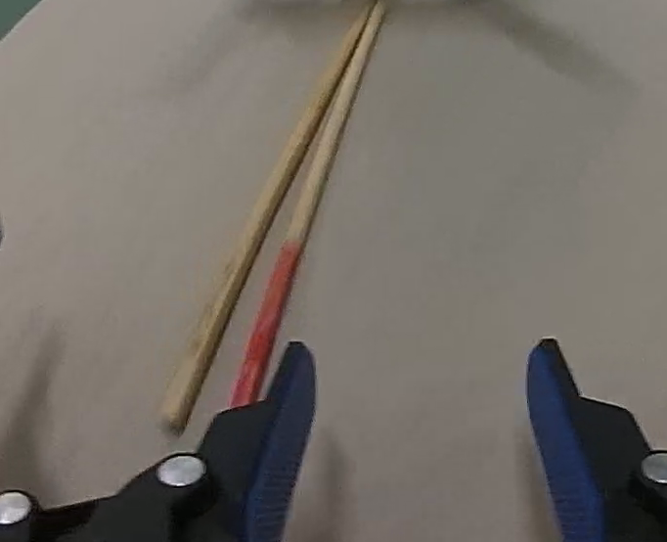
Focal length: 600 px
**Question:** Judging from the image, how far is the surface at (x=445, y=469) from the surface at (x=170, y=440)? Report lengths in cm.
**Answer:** 7.5

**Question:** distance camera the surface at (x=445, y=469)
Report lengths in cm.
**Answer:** 13.8

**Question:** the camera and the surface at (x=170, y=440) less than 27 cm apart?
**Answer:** yep

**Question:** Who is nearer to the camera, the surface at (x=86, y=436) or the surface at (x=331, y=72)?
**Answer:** surface at (x=86, y=436)

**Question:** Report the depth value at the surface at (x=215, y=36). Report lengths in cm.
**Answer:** 29.9

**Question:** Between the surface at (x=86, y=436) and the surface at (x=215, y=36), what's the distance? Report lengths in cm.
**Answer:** 21.8

